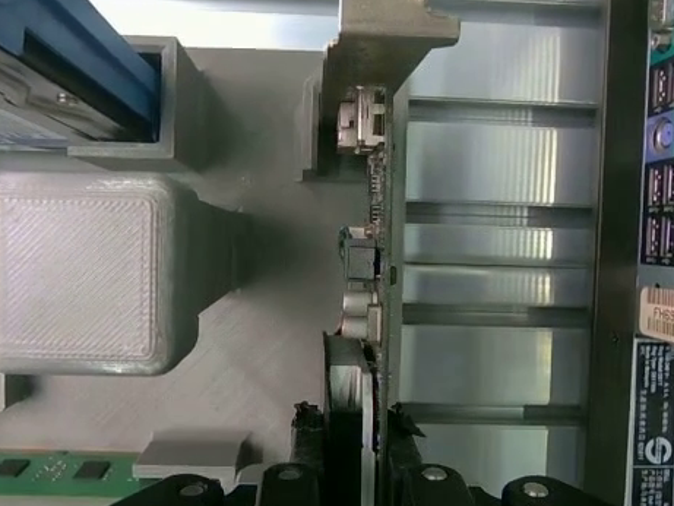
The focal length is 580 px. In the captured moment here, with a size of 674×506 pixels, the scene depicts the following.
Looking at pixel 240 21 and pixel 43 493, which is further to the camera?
pixel 240 21

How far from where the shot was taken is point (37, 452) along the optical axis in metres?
0.214

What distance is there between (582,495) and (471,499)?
0.77 inches

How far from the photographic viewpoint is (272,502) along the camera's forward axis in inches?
3.68

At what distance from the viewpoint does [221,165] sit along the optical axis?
0.216m

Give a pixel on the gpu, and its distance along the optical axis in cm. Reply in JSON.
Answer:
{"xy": [361, 379], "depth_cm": 13.3}

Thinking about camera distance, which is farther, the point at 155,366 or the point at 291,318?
the point at 291,318

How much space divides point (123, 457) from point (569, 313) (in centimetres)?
18.1

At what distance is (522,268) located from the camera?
22.8cm

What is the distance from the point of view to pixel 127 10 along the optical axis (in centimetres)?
22.0

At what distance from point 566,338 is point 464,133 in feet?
0.297

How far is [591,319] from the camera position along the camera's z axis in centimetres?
21.7

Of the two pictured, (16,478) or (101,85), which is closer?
(101,85)

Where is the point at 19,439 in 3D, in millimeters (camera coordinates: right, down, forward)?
(-121, 71, 216)

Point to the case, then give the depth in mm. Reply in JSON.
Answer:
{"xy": [620, 114], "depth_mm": 210}

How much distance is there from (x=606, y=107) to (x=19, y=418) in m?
0.248

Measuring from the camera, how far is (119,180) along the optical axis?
78mm

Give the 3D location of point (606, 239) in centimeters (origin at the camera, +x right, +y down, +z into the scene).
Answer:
(9.9, -0.5, 21.2)

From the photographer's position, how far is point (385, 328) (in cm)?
13.5
